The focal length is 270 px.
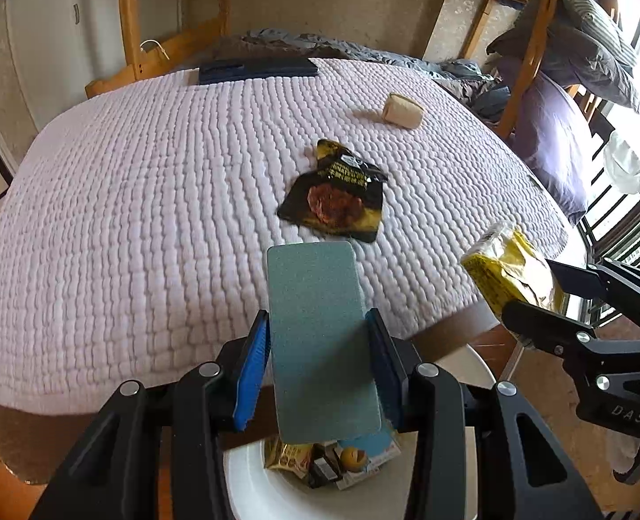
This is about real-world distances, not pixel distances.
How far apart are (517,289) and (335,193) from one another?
0.436ft

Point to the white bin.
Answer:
(274, 498)

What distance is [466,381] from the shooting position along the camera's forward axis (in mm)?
238

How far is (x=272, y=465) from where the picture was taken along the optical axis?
0.805 ft

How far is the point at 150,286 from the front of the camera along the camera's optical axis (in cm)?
13.8

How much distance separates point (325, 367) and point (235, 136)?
0.670 feet

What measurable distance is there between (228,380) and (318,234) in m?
0.117

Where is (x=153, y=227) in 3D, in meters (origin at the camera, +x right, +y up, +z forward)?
(-0.110, 0.021, 0.157)

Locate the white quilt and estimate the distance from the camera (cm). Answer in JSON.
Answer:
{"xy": [141, 214], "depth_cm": 16.3}

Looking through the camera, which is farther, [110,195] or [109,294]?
[110,195]

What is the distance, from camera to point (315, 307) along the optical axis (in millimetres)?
111

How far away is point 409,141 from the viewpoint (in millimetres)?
259

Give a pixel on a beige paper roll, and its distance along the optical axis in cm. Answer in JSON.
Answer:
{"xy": [403, 110], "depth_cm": 24.8}

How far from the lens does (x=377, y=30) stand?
1.632 m

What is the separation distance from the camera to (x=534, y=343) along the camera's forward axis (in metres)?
0.100

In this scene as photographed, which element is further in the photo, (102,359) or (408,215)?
(408,215)

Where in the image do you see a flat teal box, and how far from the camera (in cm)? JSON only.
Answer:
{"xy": [321, 338], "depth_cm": 10.5}

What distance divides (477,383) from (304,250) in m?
0.243

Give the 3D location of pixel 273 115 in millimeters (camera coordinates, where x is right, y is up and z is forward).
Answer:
(-45, 142, 240)

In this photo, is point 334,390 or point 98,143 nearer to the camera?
point 334,390

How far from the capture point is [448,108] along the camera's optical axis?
338mm
